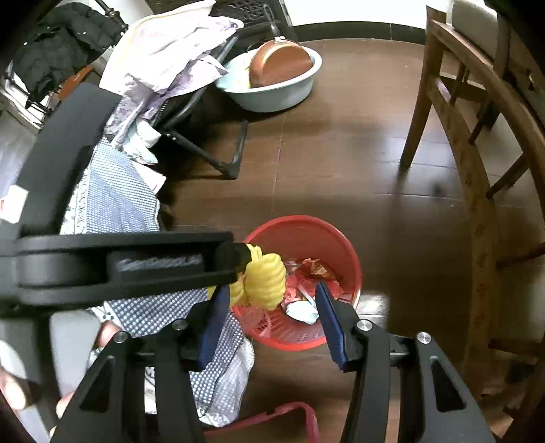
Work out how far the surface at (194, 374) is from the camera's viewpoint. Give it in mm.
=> approx. 219 millimeters
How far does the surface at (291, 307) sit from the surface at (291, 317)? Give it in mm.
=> approx. 48 millimeters
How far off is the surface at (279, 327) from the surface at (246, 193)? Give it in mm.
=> approx. 390 millimeters
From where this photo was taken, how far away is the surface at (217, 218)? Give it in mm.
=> approx. 608 millimeters
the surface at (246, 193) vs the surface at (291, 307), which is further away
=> the surface at (246, 193)
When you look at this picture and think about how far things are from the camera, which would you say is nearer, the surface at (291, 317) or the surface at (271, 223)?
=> the surface at (271, 223)
